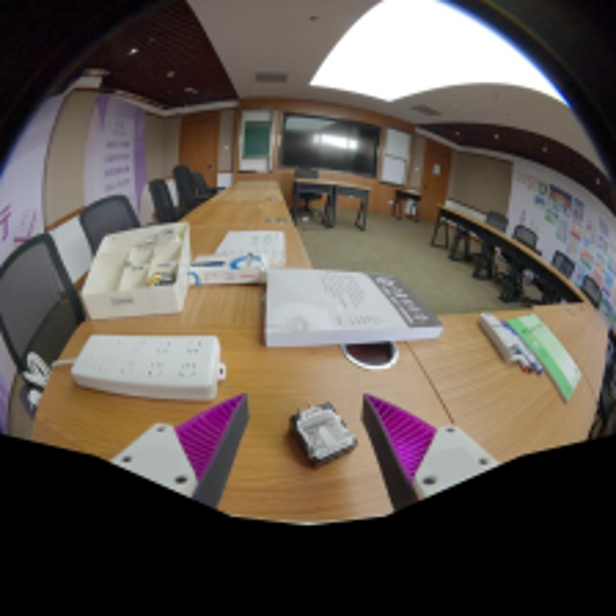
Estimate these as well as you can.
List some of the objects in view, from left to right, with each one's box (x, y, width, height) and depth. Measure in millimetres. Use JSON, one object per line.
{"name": "white power strip", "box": [72, 336, 154, 66], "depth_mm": 232}
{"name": "white storage box", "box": [82, 223, 110, 96], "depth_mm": 357}
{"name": "black mesh office chair", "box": [148, 179, 31, 44], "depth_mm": 1383}
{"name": "black mesh office chair", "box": [173, 165, 33, 49], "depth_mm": 1992}
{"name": "wooden door", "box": [179, 110, 41, 77], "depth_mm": 3771}
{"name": "black mesh office chair", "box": [192, 170, 34, 31], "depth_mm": 2476}
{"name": "thick white book", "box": [264, 270, 179, 76], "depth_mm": 370}
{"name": "large black display screen", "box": [280, 116, 100, 60], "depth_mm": 4406}
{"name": "wooden desk", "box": [292, 179, 76, 52], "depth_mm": 3432}
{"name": "black mesh office chair", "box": [294, 168, 28, 49], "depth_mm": 4125}
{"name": "wooden desk", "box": [393, 190, 28, 33], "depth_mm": 5233}
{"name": "wooden door", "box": [418, 138, 33, 82], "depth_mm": 5019}
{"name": "black mesh office chair", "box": [473, 212, 36, 68], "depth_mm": 2909}

